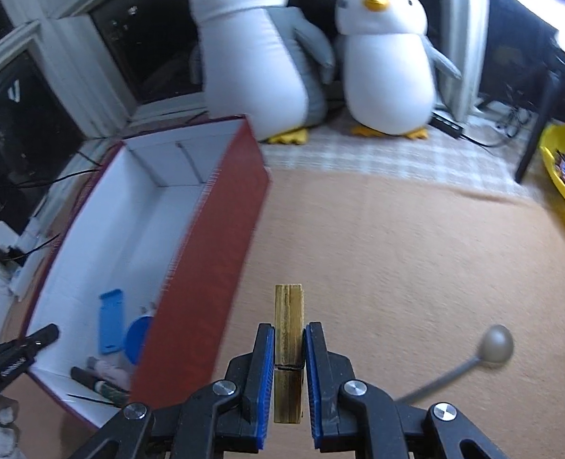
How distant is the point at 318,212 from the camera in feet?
1.050

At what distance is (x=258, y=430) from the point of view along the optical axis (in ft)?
0.202

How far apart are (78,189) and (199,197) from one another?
1.123ft

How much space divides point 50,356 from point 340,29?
1.689ft

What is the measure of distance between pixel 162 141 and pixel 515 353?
447 millimetres

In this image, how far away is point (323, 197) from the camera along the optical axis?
331 mm

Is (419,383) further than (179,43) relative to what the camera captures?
No

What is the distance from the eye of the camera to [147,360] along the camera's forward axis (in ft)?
0.521

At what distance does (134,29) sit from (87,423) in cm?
63.6

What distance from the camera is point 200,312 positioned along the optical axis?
221 millimetres

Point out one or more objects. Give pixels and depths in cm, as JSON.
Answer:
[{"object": "wooden clothespin", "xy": [288, 330], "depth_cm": 11.2}, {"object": "red box", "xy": [203, 269], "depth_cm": 22.5}, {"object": "grey spoon", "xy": [472, 363], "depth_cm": 19.1}]

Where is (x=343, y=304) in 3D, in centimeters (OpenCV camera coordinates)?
(5.5, 6.8, 25.4)

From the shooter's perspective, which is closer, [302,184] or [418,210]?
[418,210]

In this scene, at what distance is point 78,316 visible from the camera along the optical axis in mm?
277

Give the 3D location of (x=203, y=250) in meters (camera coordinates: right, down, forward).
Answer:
(-0.062, 0.016, 0.224)

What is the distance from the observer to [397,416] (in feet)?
0.195

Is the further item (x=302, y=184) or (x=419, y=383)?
(x=302, y=184)

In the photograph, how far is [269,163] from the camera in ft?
1.276
